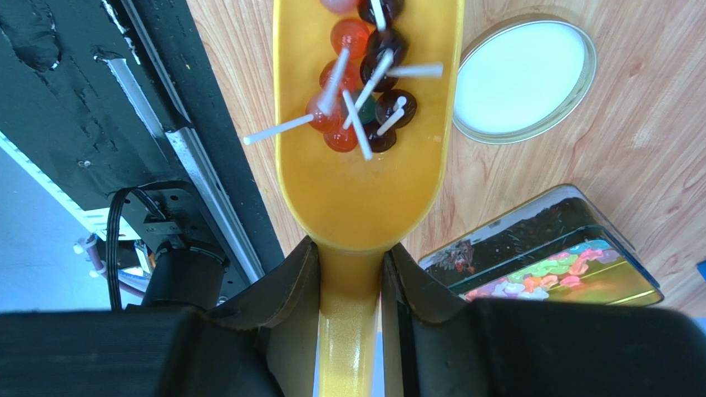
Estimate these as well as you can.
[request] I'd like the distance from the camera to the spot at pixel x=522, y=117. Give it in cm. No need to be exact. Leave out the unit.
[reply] 25
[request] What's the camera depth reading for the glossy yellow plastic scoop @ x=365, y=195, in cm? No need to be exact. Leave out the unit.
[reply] 13
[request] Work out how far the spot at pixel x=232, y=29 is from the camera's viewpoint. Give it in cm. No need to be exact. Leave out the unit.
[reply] 20
